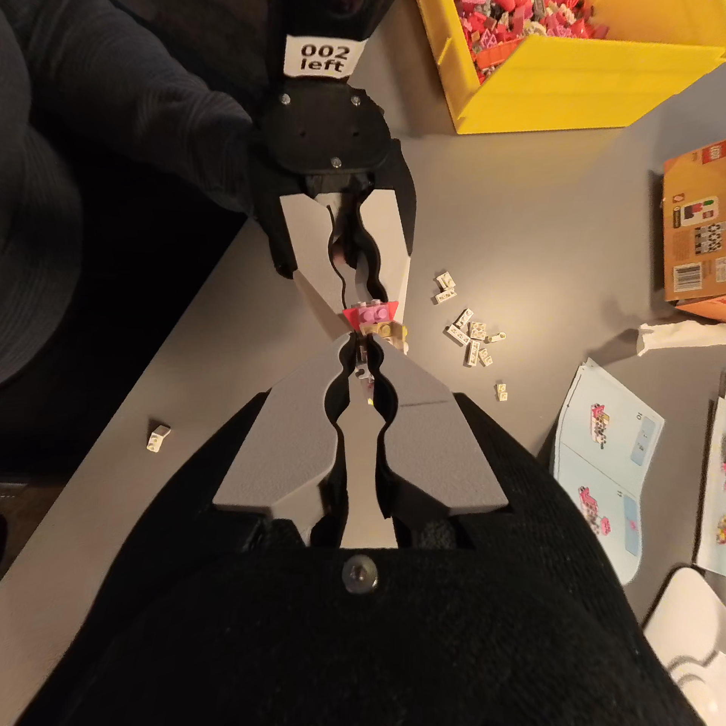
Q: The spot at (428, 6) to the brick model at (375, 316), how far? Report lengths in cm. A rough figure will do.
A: 36
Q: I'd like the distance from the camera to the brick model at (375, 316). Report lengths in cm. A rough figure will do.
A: 16
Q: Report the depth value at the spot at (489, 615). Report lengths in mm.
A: 45
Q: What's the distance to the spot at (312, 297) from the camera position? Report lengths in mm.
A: 165
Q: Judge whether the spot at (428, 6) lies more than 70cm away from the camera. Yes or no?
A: No
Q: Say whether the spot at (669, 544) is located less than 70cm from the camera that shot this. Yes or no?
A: Yes
